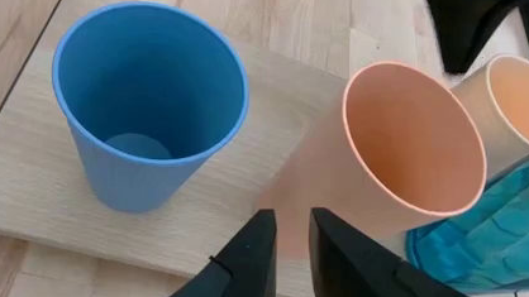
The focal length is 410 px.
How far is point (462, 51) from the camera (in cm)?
32.1
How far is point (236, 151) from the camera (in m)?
0.291
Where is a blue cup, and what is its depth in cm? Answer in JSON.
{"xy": [149, 104], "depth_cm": 24.5}
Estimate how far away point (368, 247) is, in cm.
8.0
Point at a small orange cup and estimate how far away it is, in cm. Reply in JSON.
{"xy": [414, 140], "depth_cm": 21.8}
